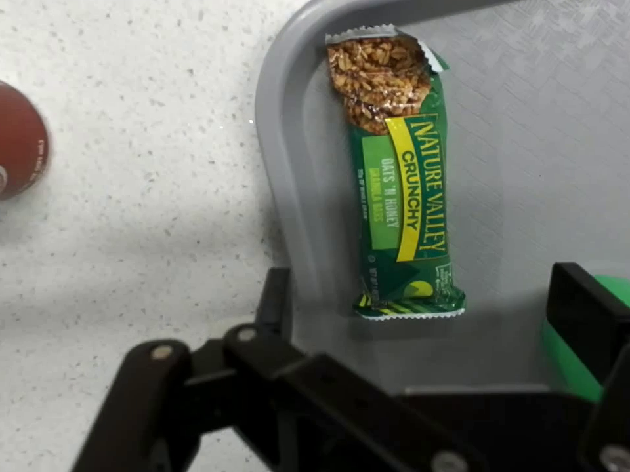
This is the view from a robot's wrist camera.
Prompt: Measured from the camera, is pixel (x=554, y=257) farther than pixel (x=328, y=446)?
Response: yep

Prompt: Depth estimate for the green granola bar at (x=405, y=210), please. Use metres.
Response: 0.215 metres

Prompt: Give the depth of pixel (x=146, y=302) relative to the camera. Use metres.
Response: 0.258 metres

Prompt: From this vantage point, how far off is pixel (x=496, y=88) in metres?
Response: 0.223 metres

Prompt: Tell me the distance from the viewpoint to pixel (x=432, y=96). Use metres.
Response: 0.198 metres

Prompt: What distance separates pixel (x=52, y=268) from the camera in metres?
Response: 0.253 metres

